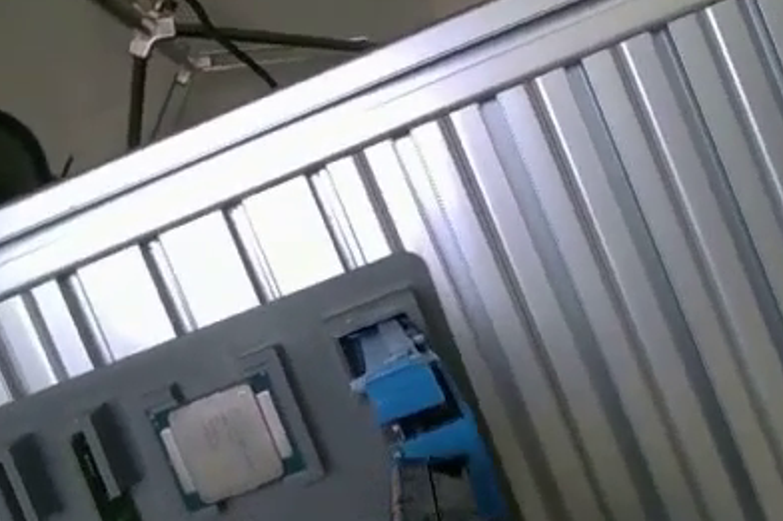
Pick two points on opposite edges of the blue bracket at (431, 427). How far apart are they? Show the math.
Actual span ≈ 2.1 cm
Opposite edges: (393, 450), (469, 405)
Span in the image = √((469 − 393)² + (450 − 405)²) = 88 px
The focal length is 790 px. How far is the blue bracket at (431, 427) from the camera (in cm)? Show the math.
Depth = focal length × actual span ÷ span in the image = 790 × 2.1 ÷ 88 = 18.9 cm
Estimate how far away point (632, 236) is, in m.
0.34
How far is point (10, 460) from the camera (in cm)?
31.4
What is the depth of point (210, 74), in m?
1.10
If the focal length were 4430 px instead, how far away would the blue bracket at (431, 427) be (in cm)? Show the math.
Depth = focal length × actual span ÷ span in the image = 4430 × 2.1 ÷ 88 = 105.7 cm
